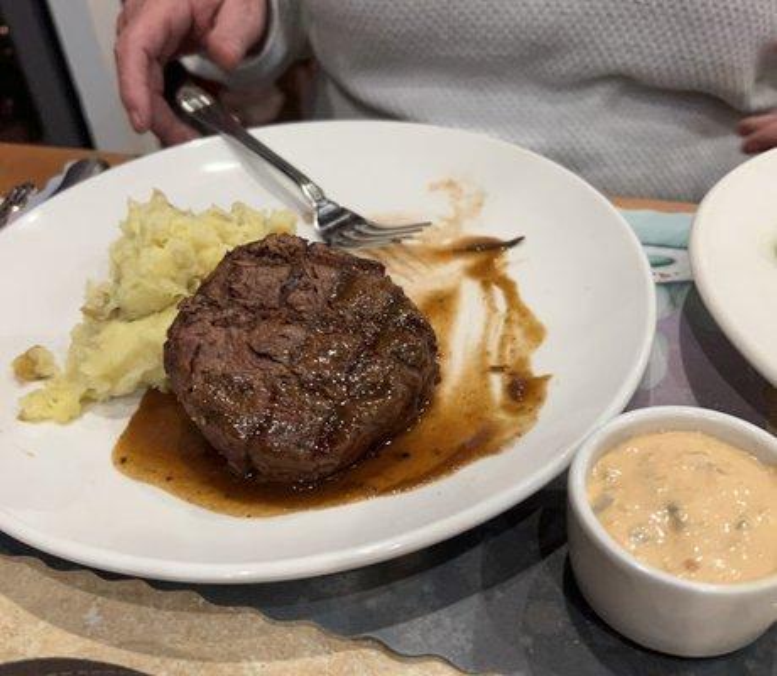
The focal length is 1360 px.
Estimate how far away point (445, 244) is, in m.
0.57
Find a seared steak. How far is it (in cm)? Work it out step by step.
Pixel: (299, 360)
Endpoints: (164, 354), (434, 364)
Apparent size = √((434 − 164)² + (364 − 354)²) = 270 px
Physical size ≈ 9.6 cm
Depth = focal length × physical size / apparent size = 1360 × 9.6 / 270 = 48.4 cm
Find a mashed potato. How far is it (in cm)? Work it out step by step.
Pixel: (142, 301)
Endpoints: (38, 419), (237, 203)
Apparent size = √((237 − 38)² + (419 − 203)²) = 294 px
Physical size ≈ 11.3 cm
Depth = focal length × physical size / apparent size = 1360 × 11.3 / 294 = 52.3 cm
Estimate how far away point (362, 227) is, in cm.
57.1
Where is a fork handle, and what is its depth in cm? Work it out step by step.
Pixel: (255, 146)
Endpoints: (201, 109), (325, 200)
Apparent size = √((325 − 201)² + (200 − 109)²) = 154 px
Physical size ≈ 7.0 cm
Depth = focal length × physical size / apparent size = 1360 × 7.0 / 154 = 61.8 cm
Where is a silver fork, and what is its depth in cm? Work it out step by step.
Pixel: (321, 207)
Endpoints: (179, 92), (385, 244)
Apparent size = √((385 − 179)² + (244 − 92)²) = 256 px
Physical size ≈ 10.9 cm
Depth = focal length × physical size / apparent size = 1360 × 10.9 / 256 = 57.9 cm
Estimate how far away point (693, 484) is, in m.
0.42
